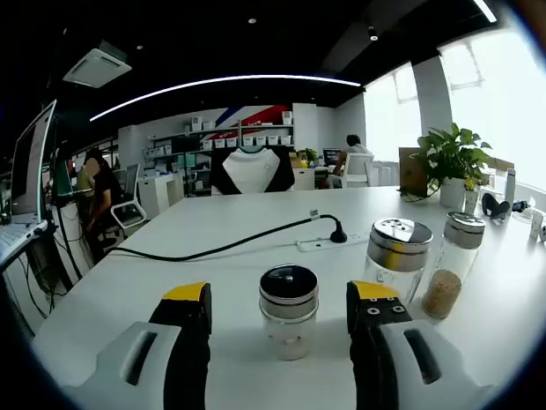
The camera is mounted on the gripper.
### Estimate depth: the point at (262, 122). Answer in a sentence.
Its depth is about 4.57 m.

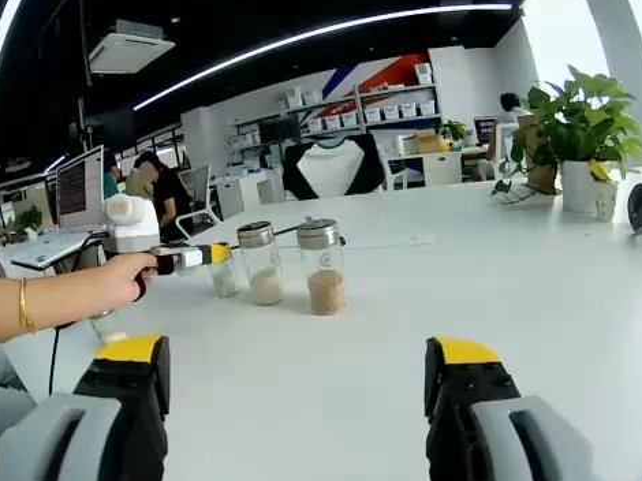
### Estimate depth: the point at (506, 36). Answer in a sentence.
Its depth is about 2.92 m.

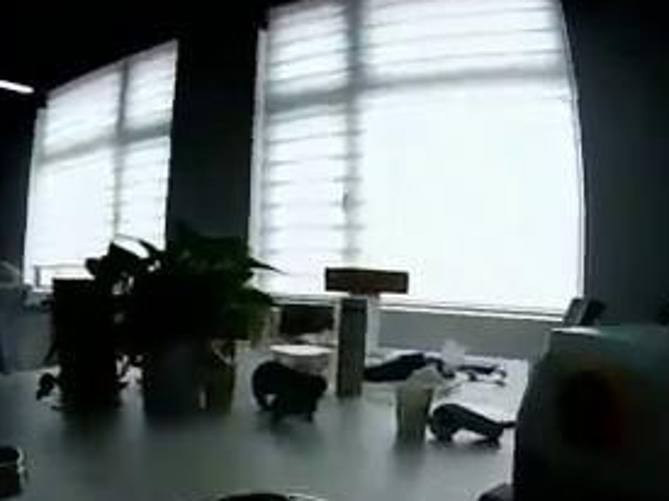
### Estimate depth: the point at (392, 200). Answer in a sentence.
Its depth is about 2.49 m.

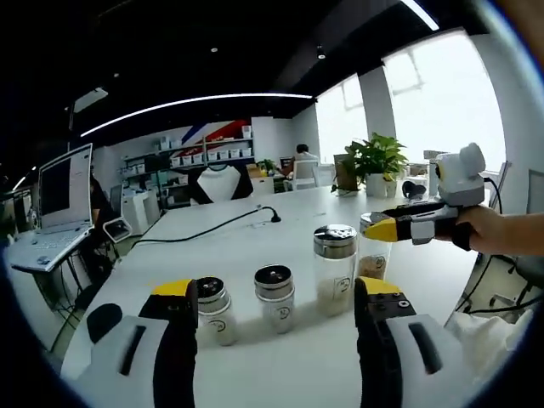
### Estimate depth: the point at (308, 68). Answer in a sentence.
Its depth is about 2.61 m.

